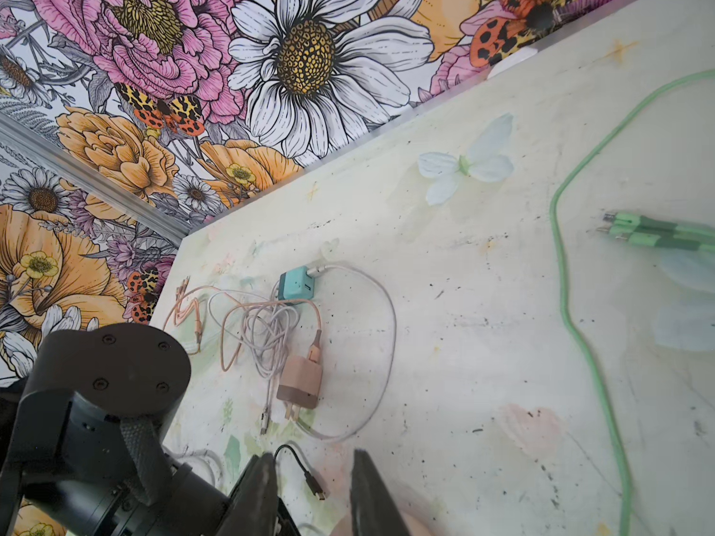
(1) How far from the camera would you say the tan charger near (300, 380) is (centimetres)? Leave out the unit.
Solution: 32.7
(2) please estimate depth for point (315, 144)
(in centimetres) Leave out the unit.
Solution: 58.7
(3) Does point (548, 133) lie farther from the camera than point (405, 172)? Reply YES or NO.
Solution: NO
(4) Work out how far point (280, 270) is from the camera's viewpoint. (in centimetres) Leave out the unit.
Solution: 50.0
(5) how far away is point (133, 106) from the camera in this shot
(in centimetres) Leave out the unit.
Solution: 55.4
